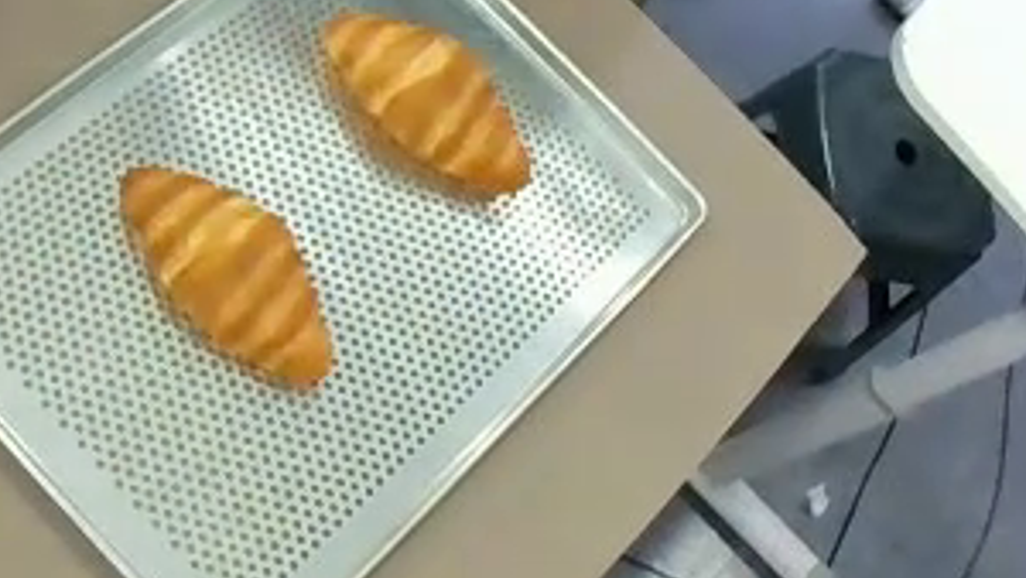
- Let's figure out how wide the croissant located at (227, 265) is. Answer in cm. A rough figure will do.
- Something like 7 centimeters.
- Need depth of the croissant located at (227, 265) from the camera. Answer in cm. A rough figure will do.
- The depth is 62 centimeters.
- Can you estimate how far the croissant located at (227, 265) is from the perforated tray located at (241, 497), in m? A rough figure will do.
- That's roughly 0.12 meters.
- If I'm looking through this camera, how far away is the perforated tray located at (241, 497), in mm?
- It's roughly 626 millimeters from the lens.
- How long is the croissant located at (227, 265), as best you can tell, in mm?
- 145 millimeters.
